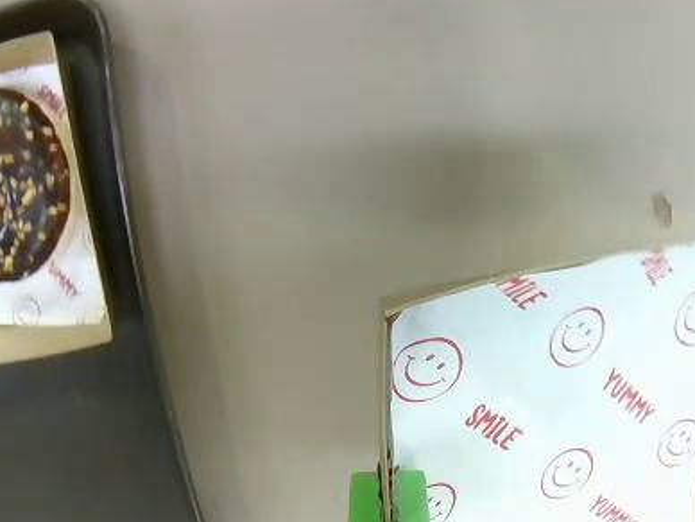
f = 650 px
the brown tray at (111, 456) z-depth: 0.345 m
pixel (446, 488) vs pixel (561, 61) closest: pixel (446, 488)
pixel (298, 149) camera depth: 0.308 m
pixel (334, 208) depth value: 0.314 m
